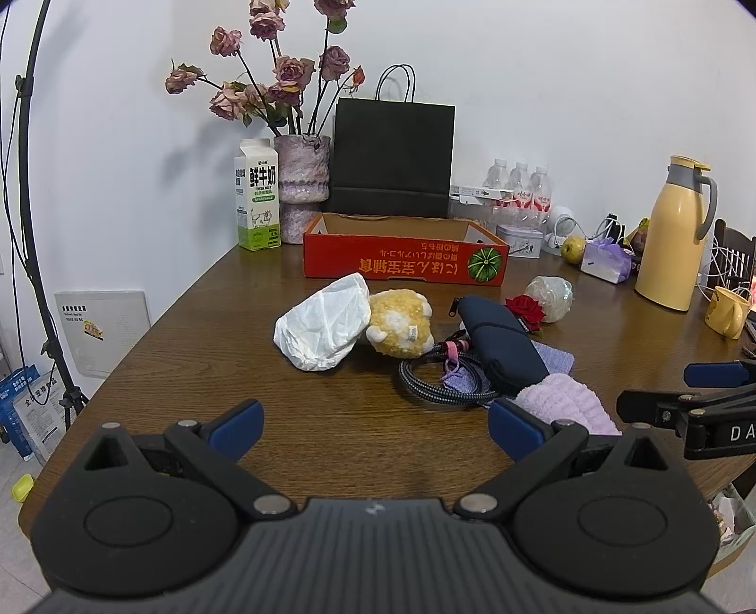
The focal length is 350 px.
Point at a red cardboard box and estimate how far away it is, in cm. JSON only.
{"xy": [373, 246], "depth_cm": 52.4}
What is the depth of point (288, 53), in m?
0.658
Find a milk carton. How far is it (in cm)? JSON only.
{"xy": [255, 177], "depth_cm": 63.4}
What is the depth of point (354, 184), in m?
0.710
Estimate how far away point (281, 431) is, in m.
0.241
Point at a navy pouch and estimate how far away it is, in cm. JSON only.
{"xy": [513, 365], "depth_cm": 27.0}
